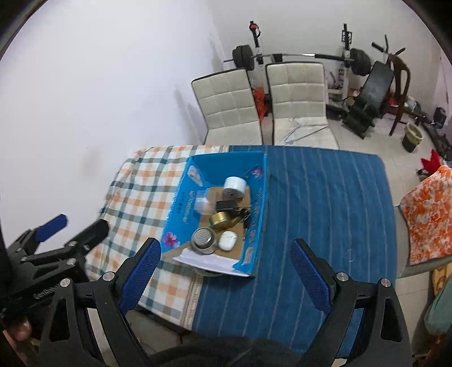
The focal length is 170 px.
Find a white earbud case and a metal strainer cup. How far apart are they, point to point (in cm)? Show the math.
White earbud case: pixel (227, 240), depth ≈ 47.4 cm
Metal strainer cup: pixel (204, 240), depth ≈ 45.6 cm
Difference across the image ≈ 6.4 cm
Depth difference = 47.4 − 45.6 = 1.8 cm
Straight-line distance = √(difference across the image² + depth difference²) = √(6.4² + 1.8²) = 6.6 cm
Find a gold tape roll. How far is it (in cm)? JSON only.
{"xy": [222, 220], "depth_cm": 48.3}
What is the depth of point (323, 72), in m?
0.77
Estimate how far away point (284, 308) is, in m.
0.35
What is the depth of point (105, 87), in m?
0.58
